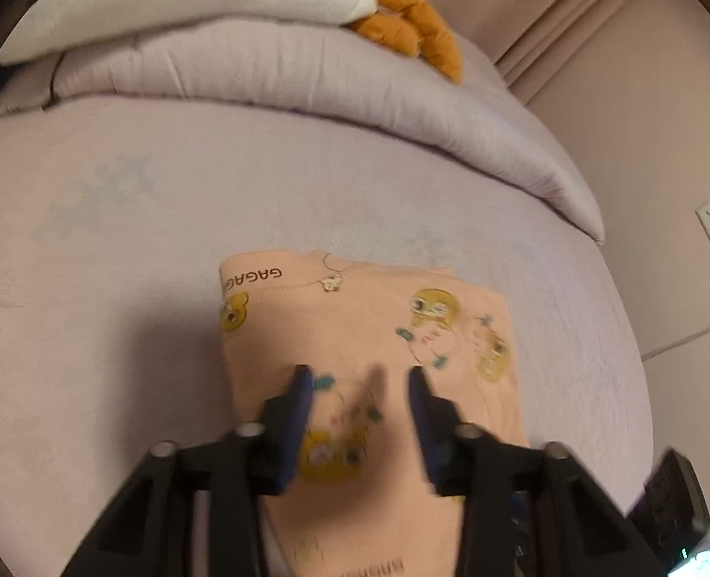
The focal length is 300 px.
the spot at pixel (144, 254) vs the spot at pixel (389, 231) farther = the spot at pixel (389, 231)
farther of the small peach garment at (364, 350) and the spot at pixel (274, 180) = the spot at pixel (274, 180)
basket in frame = false
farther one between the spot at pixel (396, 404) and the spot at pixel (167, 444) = the spot at pixel (396, 404)
